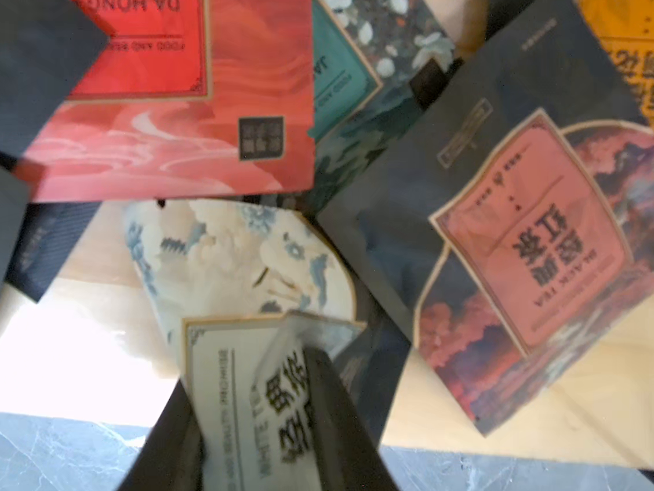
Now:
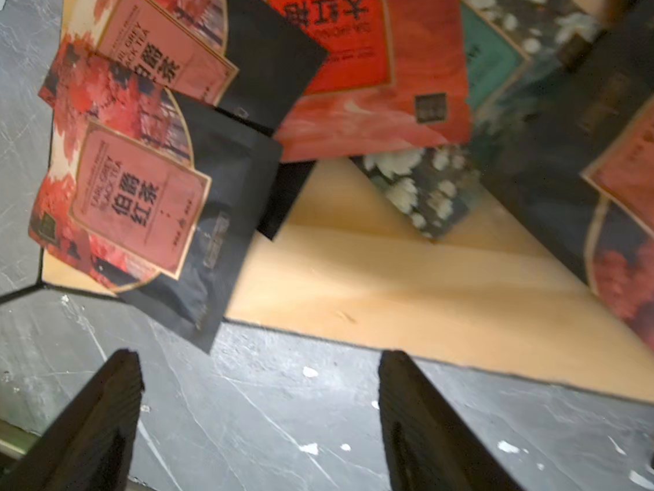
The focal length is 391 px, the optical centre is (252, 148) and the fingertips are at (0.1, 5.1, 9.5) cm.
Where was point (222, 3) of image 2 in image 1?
out of view
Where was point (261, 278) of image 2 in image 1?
[15, 354]
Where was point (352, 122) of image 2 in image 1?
[144, 149]
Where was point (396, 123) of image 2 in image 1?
[211, 156]
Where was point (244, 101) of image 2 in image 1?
out of view
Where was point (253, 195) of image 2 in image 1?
out of view
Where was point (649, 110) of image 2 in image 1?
[505, 148]
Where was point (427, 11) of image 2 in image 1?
out of view
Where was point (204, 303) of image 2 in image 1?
out of view
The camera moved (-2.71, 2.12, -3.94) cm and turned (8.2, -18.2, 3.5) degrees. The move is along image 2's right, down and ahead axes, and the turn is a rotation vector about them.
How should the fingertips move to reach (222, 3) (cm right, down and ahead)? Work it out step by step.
In image 1: out of view, so can't triangulate
Depth ≈ 13.3 cm
Right of the camera ≈ -1.0 cm
Down from the camera ≈ -4.6 cm
From the fingertips = (right, down, depth) - fingertips = (-1.0, -4.6, 13.3) - (0.1, 5.1, 9.5) = (-1.1, -9.7, 3.8) cm
Between the fingers? no
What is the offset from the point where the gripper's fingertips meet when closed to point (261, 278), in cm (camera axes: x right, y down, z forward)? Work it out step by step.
In image 1: (15, 354)
Lens distortion: small
Corrected for the turn = (15, 354) rotated by (-8.2, 18.2, -3.5) degrees = (162, 410)
Disparity in y = 410 - 278 = 132 px
Pixels from centre = 410 - 148 = 262 px
Depth = (focal length · move down - pixels from centre · move ahead) / disparity = (391 · 2.12 - 262 · (-3.94)) / 132 = (828.92 - (-1032.28)) / 132 = 1861.2 / 132 = 14.1 cm
Right of the camera ≈ 0.3 cm
Down from the camera ≈ 4.4 cm
From the fingertips = (right, down, depth) - fingertips = (0.3, 4.4, 14.1) - (0.1, 5.1, 9.5) = (0.2, -0.7, 4.6) cm
Between the fingers? no
